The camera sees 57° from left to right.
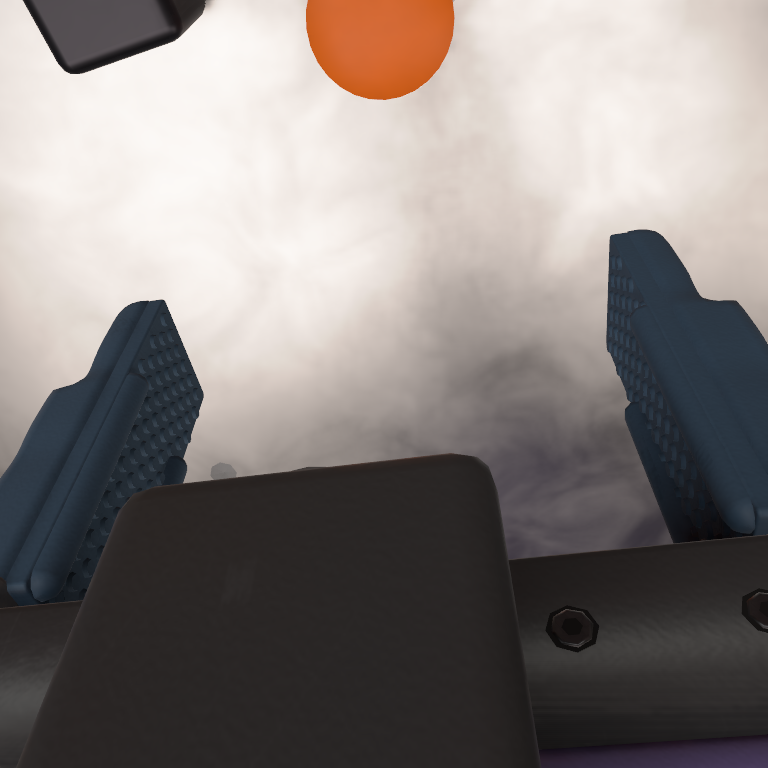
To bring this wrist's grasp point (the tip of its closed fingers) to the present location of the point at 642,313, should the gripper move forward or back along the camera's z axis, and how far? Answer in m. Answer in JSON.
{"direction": "back", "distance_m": 0.036}

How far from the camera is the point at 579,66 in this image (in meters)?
0.301

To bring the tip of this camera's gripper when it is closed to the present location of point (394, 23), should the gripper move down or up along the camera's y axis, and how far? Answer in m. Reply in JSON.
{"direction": "up", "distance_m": 0.119}

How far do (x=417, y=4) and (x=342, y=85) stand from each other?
4.2cm

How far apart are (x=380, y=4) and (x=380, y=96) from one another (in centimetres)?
3.4

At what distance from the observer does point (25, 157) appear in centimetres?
32.8

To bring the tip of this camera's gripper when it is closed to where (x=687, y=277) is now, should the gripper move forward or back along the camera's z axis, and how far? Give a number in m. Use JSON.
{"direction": "back", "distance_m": 0.030}

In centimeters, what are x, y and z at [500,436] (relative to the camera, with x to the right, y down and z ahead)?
(7.2, 3.2, 43.5)

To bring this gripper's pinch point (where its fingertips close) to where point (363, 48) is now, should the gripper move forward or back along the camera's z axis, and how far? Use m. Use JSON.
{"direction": "forward", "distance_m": 0.108}

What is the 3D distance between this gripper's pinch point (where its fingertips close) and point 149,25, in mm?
165

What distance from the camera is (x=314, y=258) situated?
0.359 metres

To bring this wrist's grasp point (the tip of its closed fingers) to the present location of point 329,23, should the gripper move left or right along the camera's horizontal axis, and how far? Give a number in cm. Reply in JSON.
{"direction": "left", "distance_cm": 2.1}

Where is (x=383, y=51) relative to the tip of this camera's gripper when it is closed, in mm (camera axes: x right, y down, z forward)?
(-1, -112, 109)

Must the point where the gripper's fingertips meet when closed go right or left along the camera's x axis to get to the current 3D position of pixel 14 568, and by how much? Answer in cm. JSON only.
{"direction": "left", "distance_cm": 5.3}

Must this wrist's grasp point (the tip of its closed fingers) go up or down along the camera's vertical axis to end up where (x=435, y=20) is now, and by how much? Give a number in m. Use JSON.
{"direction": "up", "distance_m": 0.121}

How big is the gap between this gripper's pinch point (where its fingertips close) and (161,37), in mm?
164

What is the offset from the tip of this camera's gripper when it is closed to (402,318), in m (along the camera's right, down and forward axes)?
(0.009, -0.021, 0.224)

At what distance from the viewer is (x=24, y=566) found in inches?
3.87

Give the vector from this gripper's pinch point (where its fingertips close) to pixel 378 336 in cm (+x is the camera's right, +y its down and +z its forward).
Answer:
(-0.4, -1.2, 23.2)

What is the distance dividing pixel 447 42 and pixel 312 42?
5.2 centimetres
